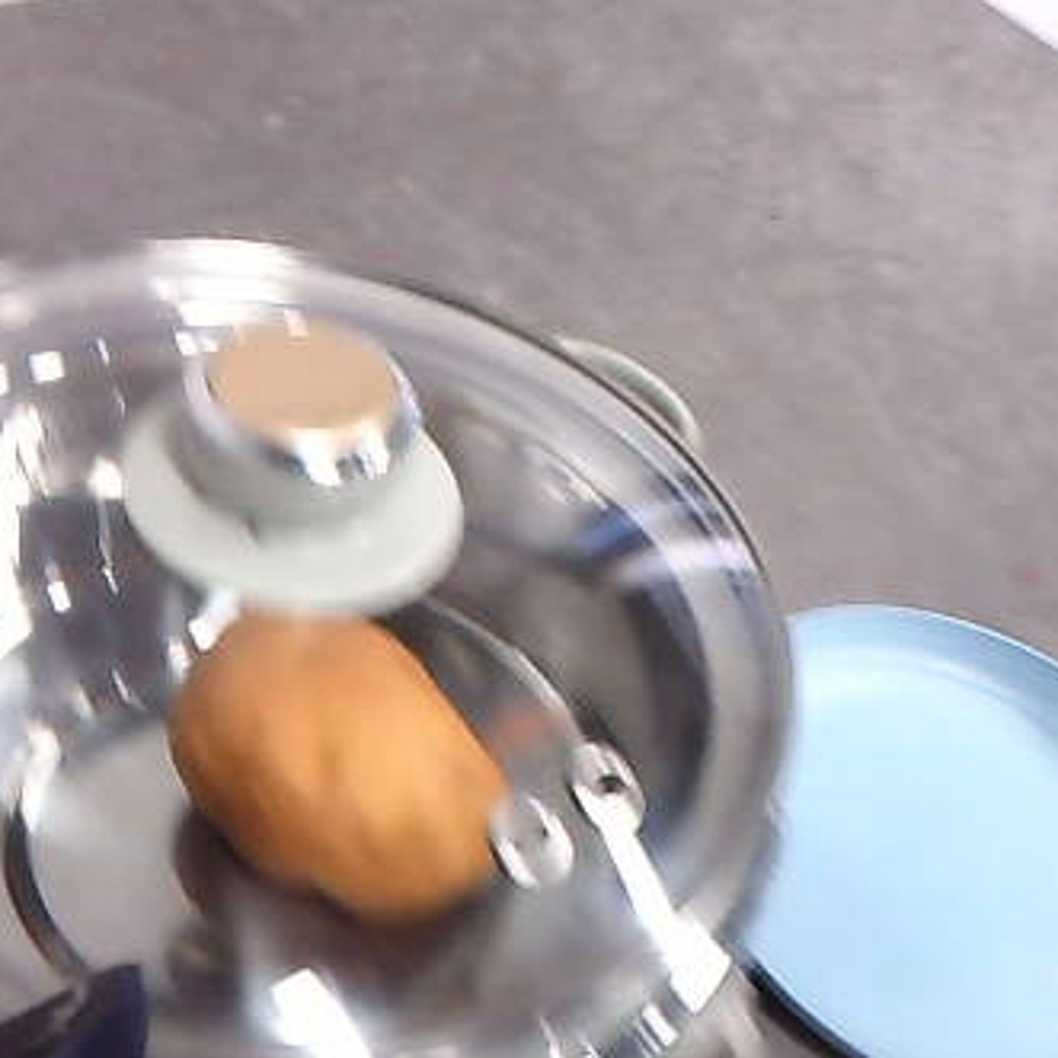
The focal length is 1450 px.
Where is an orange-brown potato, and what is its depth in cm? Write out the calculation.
Position in the image: (321, 749)
Endpoints: (216, 643), (469, 896)
Span in the image = √((469 - 216)² + (896 - 643)²) = 358 px
True span ≈ 9.1 cm
Depth = focal length × true span / span in the image = 1450 × 9.1 / 358 = 36.9 cm
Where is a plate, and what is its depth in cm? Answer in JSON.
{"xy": [995, 839], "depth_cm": 51.7}
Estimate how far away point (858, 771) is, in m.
0.522
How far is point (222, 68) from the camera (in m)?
0.722
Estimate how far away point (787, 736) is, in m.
0.354
